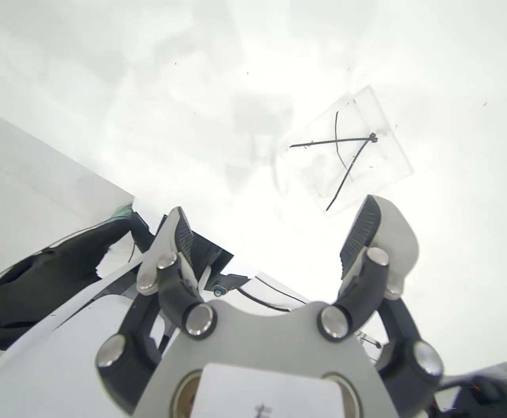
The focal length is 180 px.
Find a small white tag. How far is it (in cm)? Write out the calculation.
Position in the image: (227, 391)
Opposite edges: (197, 390), (340, 390)
Size in pixels = 340 - 197 = 143 px
Real size ≈ 3.8 cm
Distance = focal length · real size / size in pixels = 180 · 3.8 / 143 = 4.8 cm
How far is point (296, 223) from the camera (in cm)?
25.0
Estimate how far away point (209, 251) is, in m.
0.685
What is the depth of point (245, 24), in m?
0.169
